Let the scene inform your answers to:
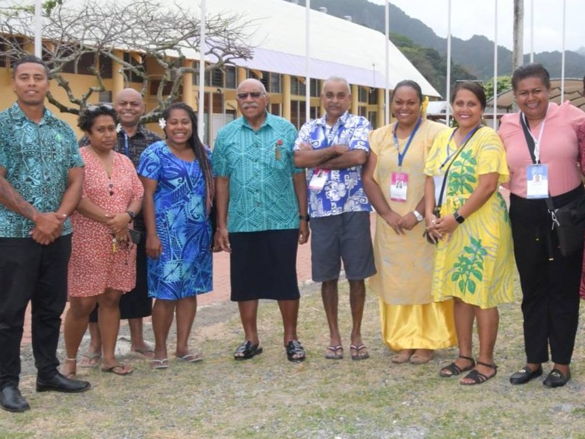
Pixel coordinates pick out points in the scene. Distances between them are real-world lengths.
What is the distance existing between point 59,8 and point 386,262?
14704mm

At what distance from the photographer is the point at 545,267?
177 inches

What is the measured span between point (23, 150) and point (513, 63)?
62.6ft

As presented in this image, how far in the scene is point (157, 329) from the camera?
5.18m

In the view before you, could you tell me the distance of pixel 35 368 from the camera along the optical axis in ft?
17.3

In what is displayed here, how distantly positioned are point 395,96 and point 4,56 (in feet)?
52.9

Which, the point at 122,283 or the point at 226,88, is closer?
the point at 122,283

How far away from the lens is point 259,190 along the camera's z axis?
16.9 ft

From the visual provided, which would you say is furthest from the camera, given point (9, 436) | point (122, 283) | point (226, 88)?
point (226, 88)

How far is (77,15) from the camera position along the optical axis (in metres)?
18.3

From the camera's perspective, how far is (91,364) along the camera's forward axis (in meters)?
5.25

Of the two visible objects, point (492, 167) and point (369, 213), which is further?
point (369, 213)

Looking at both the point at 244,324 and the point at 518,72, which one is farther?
the point at 244,324

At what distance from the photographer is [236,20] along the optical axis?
24.2 metres

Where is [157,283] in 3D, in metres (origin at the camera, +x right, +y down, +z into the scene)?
(-0.88, 0.42, 5.11)

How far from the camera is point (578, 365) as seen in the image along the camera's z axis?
4980 mm

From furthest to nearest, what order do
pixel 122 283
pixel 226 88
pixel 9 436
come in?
pixel 226 88 → pixel 122 283 → pixel 9 436

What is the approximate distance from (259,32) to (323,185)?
75.4 feet

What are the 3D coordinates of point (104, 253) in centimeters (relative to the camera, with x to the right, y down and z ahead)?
(-114, 20, 477)

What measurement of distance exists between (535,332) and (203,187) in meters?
2.29

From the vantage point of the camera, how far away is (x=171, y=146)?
5089mm

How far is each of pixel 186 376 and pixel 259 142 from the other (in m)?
1.59

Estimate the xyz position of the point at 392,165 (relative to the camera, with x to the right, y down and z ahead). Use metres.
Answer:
(0.65, -0.35, 5.06)
